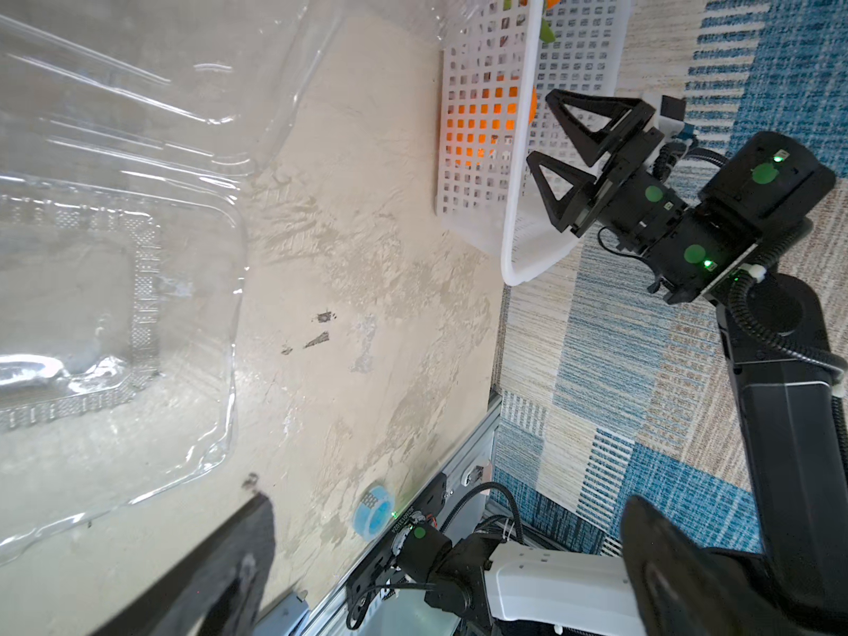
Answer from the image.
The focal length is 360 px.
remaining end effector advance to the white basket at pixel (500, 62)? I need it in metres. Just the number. 0.258
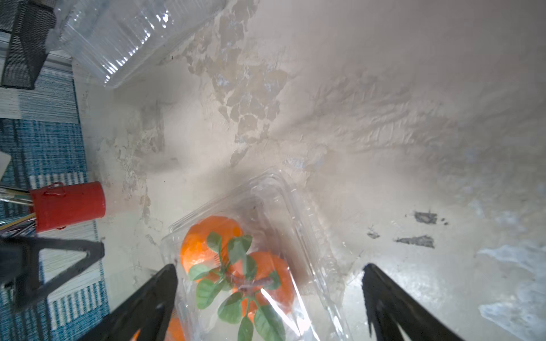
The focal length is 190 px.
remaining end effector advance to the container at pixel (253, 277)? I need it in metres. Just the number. 0.050
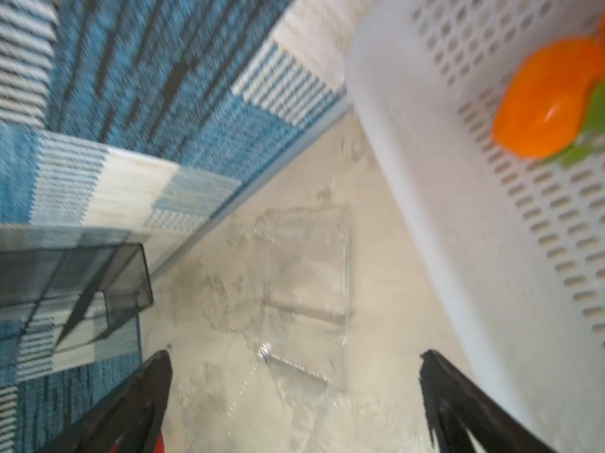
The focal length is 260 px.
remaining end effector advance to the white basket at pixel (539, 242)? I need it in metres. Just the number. 0.095
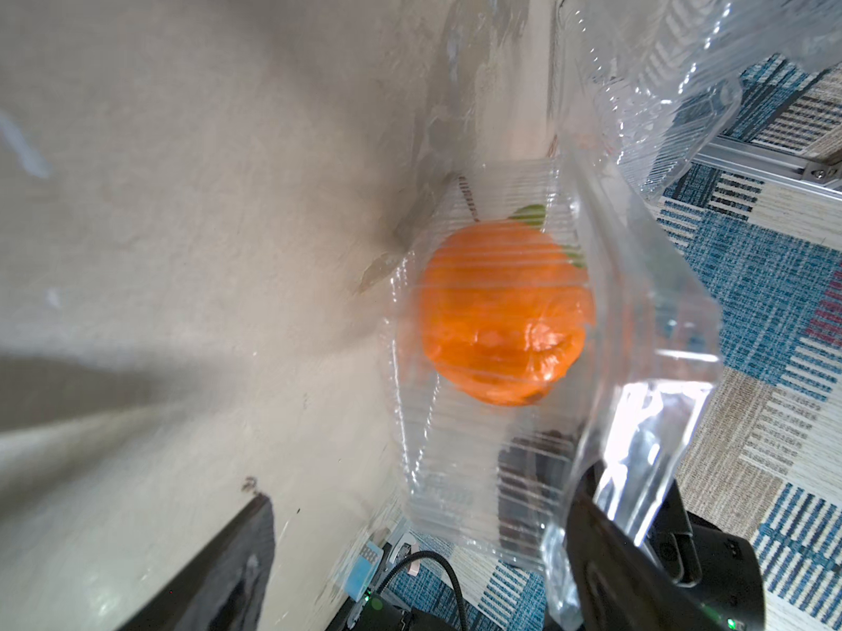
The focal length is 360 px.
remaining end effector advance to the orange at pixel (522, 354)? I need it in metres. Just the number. 0.041
